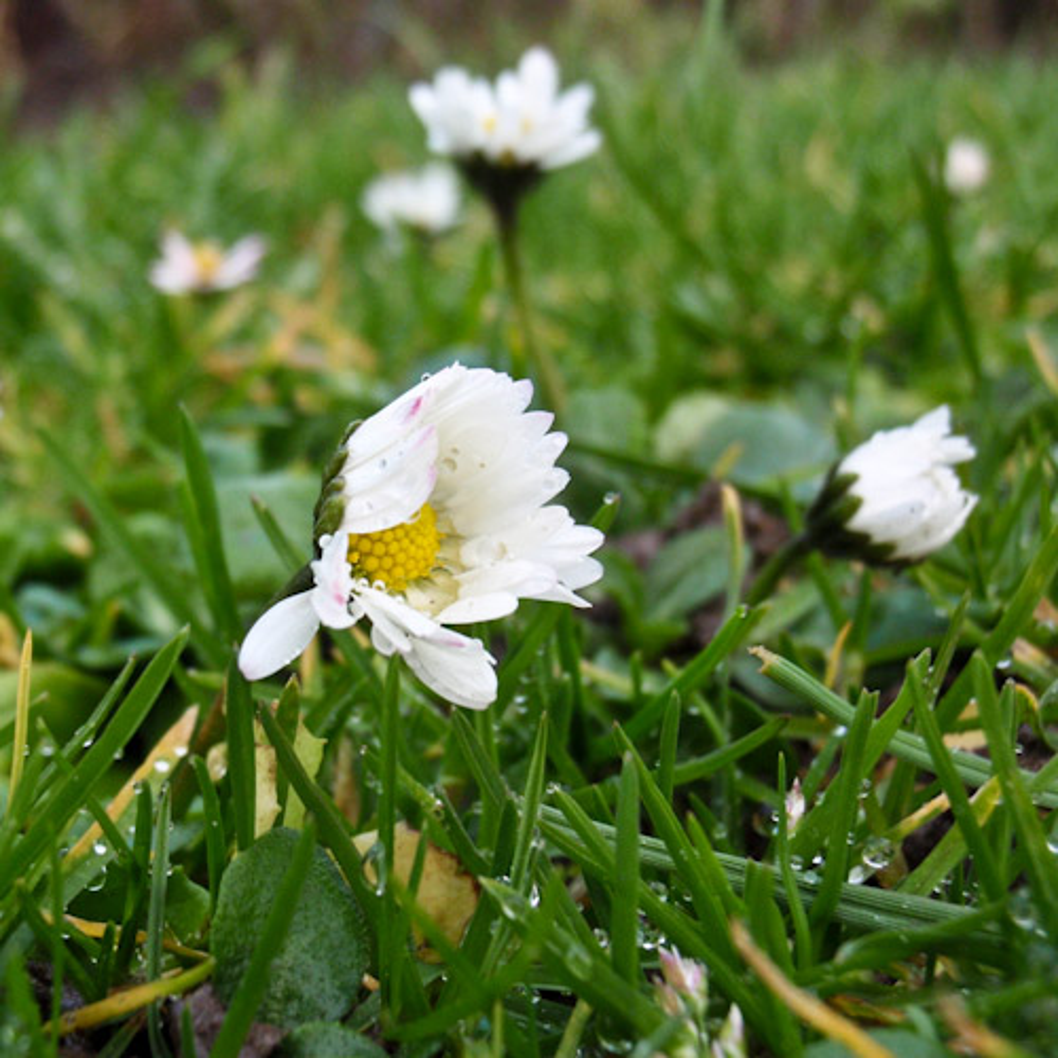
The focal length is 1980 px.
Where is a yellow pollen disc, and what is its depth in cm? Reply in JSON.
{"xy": [396, 551], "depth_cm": 14.0}
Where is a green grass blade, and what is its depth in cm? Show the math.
Position in the image: (627, 877)
Endpoints: (625, 978), (629, 754)
Apparent size = √((629 - 625)² + (978 - 754)²) = 224 px
Real size ≈ 1.4 cm
Depth = focal length · real size / apparent size = 1980 · 1.4 / 224 = 12.4 cm
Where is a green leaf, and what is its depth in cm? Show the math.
Position in the image: (288, 932)
Endpoints: (269, 832), (305, 1020)
Apparent size = √((305 - 269)² + (1020 - 832)²) = 191 px
Real size ≈ 1.3 cm
Depth = focal length · real size / apparent size = 1980 · 1.3 / 191 = 13.5 cm
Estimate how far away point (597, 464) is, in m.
0.22
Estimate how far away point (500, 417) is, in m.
0.14
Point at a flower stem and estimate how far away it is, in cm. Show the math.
Position in the image: (525, 318)
Endpoints: (498, 210), (555, 411)
Apparent size = √((555 - 498)² + (411 - 210)²) = 209 px
Real size ≈ 2.4 cm
Depth = focal length · real size / apparent size = 1980 · 2.4 / 209 = 22.7 cm
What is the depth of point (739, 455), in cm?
22.6
